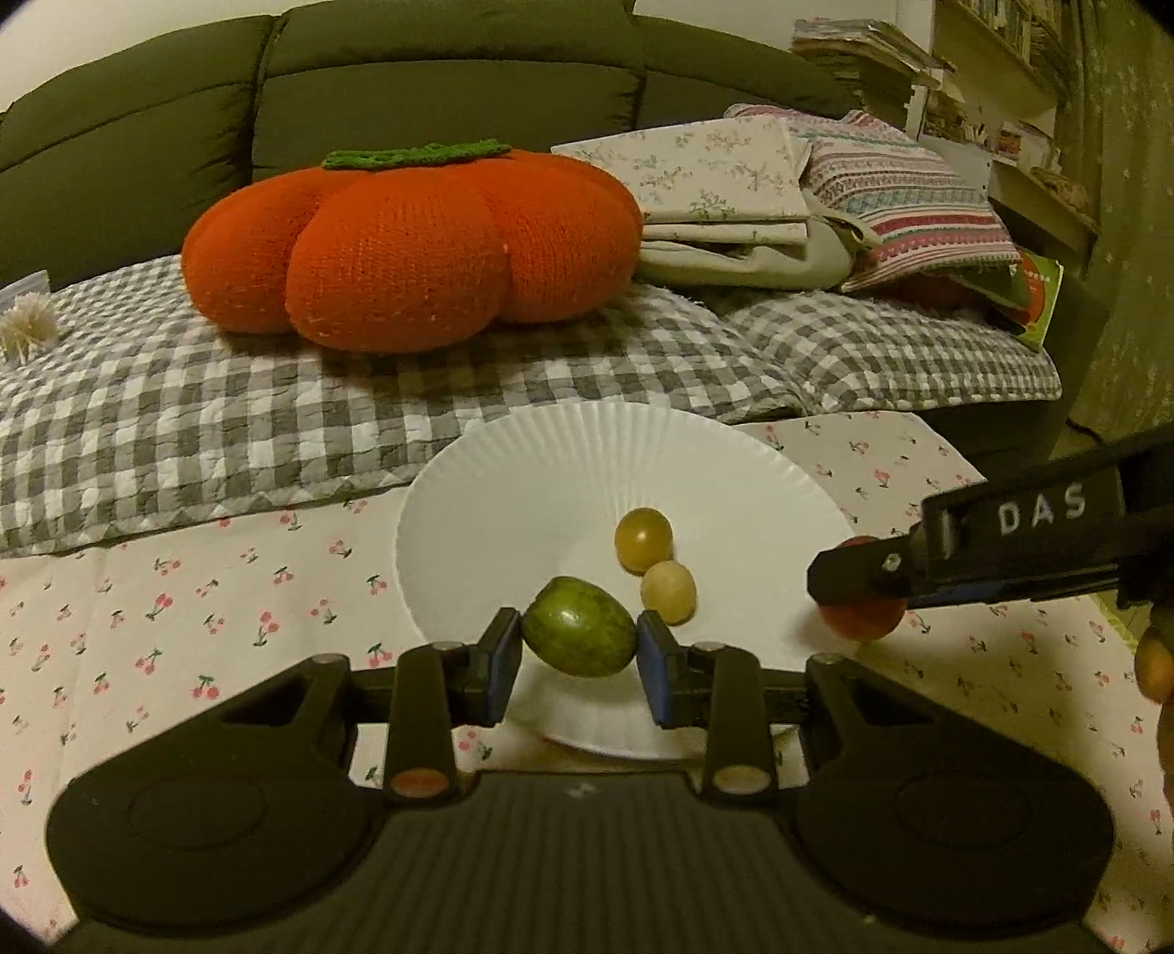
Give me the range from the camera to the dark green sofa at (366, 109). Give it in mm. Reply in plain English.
583 mm, roughly.

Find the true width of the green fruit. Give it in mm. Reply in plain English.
Something like 31 mm.

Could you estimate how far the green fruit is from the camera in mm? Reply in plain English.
Approximately 142 mm.

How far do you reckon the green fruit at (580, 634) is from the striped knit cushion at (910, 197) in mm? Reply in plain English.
650 mm or so.

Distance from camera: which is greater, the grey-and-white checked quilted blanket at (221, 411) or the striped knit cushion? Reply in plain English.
The striped knit cushion is deeper.

